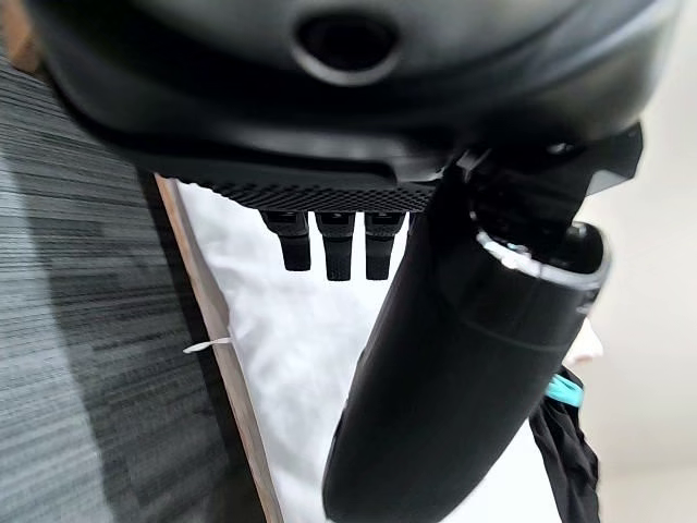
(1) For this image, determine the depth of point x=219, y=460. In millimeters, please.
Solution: Maybe 721 mm.
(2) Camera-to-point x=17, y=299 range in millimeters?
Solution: Maybe 540 mm.
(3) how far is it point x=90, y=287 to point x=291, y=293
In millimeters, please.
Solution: ~511 mm
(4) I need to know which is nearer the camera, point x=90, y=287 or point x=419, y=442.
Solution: Point x=419, y=442 is the nearer one.
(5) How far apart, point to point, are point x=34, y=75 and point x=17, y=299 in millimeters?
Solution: Roughly 475 mm in a straight line.
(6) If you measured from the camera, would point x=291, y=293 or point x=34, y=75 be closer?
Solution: Point x=291, y=293 is the nearer one.
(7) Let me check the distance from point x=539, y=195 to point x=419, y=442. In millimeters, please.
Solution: That's roughly 57 mm.
